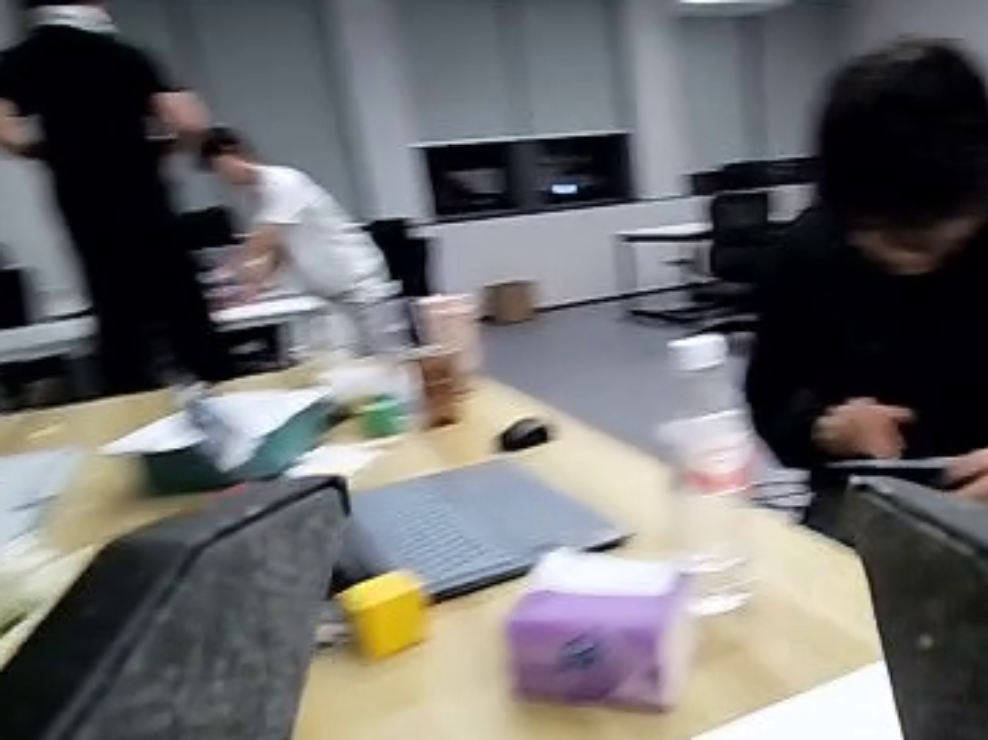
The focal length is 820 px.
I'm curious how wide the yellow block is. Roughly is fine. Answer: 0.05 metres.
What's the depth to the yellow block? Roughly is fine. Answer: 0.62 metres.
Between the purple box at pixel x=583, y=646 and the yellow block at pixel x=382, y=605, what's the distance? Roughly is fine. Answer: 0.17 metres.
